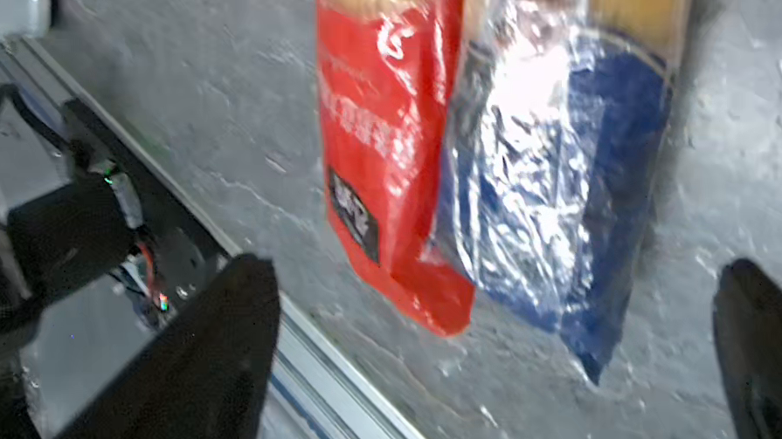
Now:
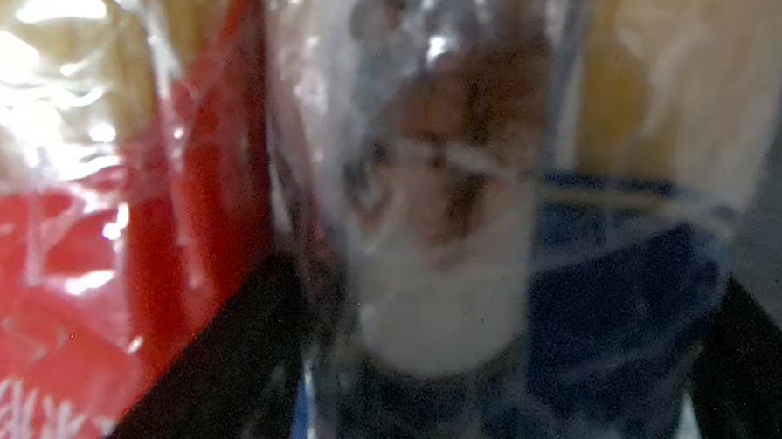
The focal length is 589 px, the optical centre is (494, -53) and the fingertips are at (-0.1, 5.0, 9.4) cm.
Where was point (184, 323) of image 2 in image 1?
[435, 93]
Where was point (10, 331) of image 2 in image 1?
[369, 84]
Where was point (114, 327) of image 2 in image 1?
[407, 88]
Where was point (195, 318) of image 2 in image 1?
[438, 93]
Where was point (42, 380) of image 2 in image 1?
[377, 110]
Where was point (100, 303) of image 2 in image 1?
[404, 75]
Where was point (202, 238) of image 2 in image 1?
[445, 56]
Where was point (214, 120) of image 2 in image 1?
[453, 0]
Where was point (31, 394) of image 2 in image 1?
[372, 116]
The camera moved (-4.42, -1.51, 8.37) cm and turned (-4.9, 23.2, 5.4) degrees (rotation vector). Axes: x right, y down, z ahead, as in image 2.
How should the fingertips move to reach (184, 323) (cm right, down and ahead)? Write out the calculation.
Same point in image 1: (435, 93)
Lens distortion: small
Without the rotation = (435, 93) rotated by (4.9, -23.2, -5.4) degrees = (187, 73)
Disparity in y = 73 - 323 = -250 px
Pixels from centre = 73 - (-53) = 126 px
Depth = (focal length × move down - pixels from centre × move ahead) / disparity = (589 × (-1.51) - 126 × 8.37) / (-250) = (-889.39 - 1054.62) / (-250) = -1944.01 / (-250) = 7.8 cm
Right of the camera ≈ -4.1 cm
Down from the camera ≈ 4.6 cm
Offset = (right, down, depth) - fingertips = (-4.1, 4.6, 7.8) - (-0.1, 5.0, 9.4) = (-4.0, -0.4, -1.6) cm
Between the fingers? maybe
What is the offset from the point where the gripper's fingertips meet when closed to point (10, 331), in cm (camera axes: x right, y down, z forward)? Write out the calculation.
Same point in image 1: (369, 84)
Lens distortion: small
Without the rotation = (369, 84) rotated by (4.9, -23.2, -5.4) degrees = (100, 77)
Disparity in y = 77 - 331 = -254 px
Pixels from centre = 77 - (-53) = 130 px
Depth = (focal length × move down - pixels from centre × move ahead) / disparity = (589 × (-1.51) - 130 × 8.37) / (-254) = (-889.39 - 1088.1) / (-254) = -1977.49 / (-254) = 7.8 cm
Right of the camera ≈ -6.4 cm
Down from the camera ≈ 4.8 cm
Offset = (right, down, depth) - fingertips = (-6.4, 4.8, 7.8) - (-0.1, 5.0, 9.4) = (-6.3, -0.2, -1.6) cm
Between the fingers? no
